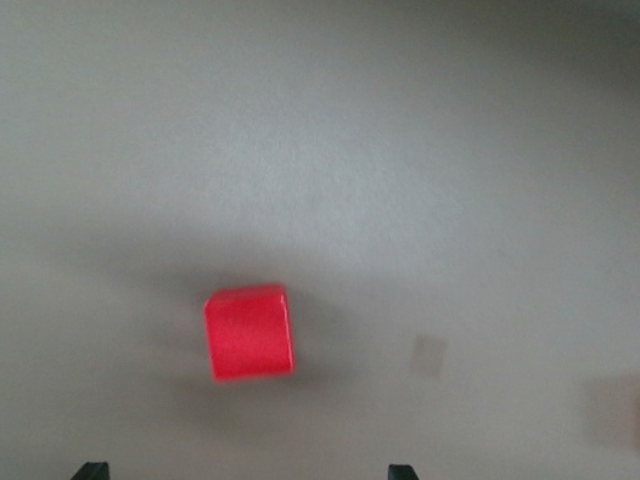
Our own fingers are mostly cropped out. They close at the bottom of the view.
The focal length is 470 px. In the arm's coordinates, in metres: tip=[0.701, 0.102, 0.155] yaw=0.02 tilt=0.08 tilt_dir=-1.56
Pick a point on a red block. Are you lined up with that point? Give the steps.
Red block: at (248, 332)
Going straight down, the gripper lands at: (262, 367)
Gap right in the picture ≈ -0.008 m
Gap up in the picture ≈ 0.021 m
Picture right, in the arm's axes = (cos(yaw), sin(yaw)) = (cos(0.02), sin(0.02)) = (1.000, 0.020)
Picture up, in the arm's axes = (-sin(yaw), cos(yaw)) = (-0.020, 1.000)
Move = gap right * picture right + gap up * picture up = -0.008 * (1.000, 0.020) + 0.021 * (-0.020, 1.000) = (-0.008, 0.021) m
Goal = tip + move = (0.701, 0.102) + (-0.008, 0.021) = (0.693, 0.123) m
Distance to move = sqrt((-0.008)^2 + 0.021^2) = 0.022 m
Lined up (within 0.02 m)? 0.022 >= 0.02, so no
